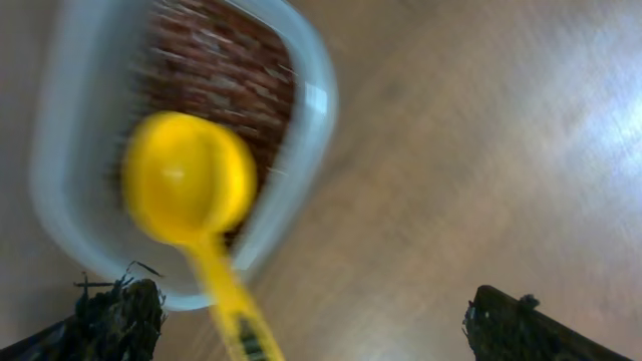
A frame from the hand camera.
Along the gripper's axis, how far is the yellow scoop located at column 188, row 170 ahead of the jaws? approximately 81 millimeters
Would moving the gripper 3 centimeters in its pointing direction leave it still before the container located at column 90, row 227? yes
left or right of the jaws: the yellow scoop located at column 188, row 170 left
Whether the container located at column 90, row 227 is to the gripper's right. no
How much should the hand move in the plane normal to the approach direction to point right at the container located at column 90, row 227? 126 millimeters left and 27 millimeters down
